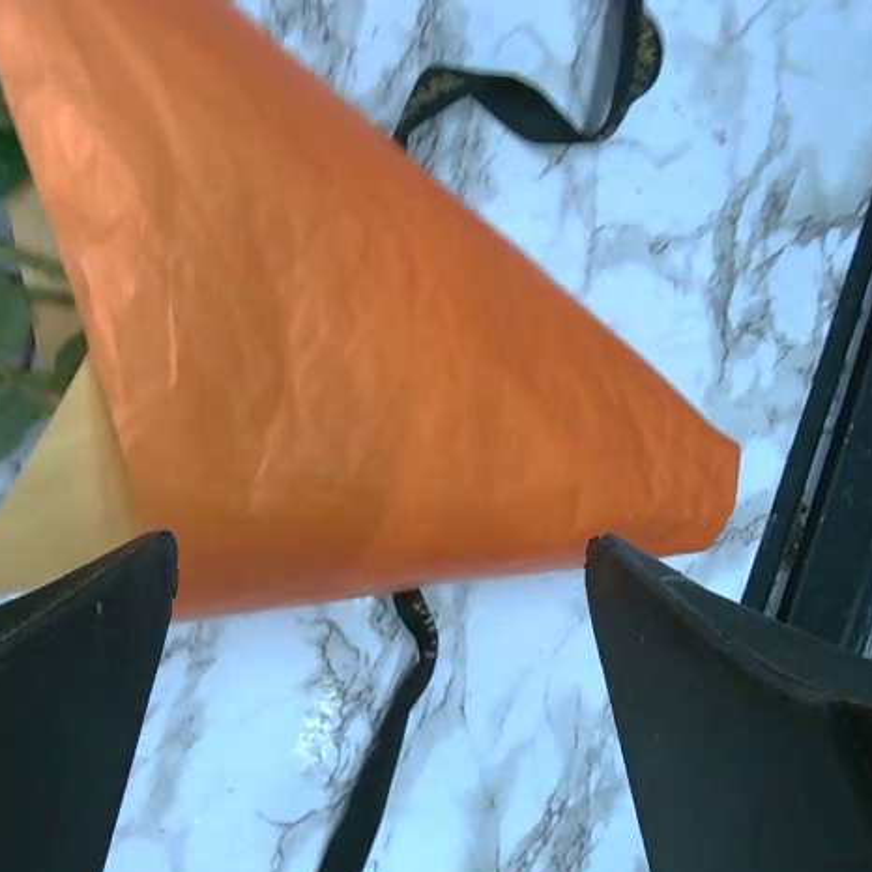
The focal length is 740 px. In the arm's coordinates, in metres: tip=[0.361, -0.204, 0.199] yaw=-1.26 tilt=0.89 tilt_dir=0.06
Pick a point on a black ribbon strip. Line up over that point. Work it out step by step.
Black ribbon strip: pixel (513, 101)
Going straight down, the gripper lands at: (327, 522)
Offset right in the image ~ 0.109 m
Offset up in the image ~ 0.179 m
Image right, in the arm's axes = (cos(yaw), sin(yaw)) = (cos(-1.26), sin(-1.26)) = (0.306, -0.952)
Image up, in the arm's axes = (-sin(yaw), cos(yaw)) = (0.952, 0.306)
Move = offset right * image right + offset up * image up = 0.109 * (0.306, -0.952) + 0.179 * (0.952, 0.306) = (0.204, -0.049) m
Goal = tip + move = (0.361, -0.204) + (0.204, -0.049) = (0.565, -0.253) m
Distance to move = sqrt(0.204**2 + (-0.049)**2) = 0.210 m
Lined up before the move (within 0.02 m)? 0.210 >= 0.02, so no
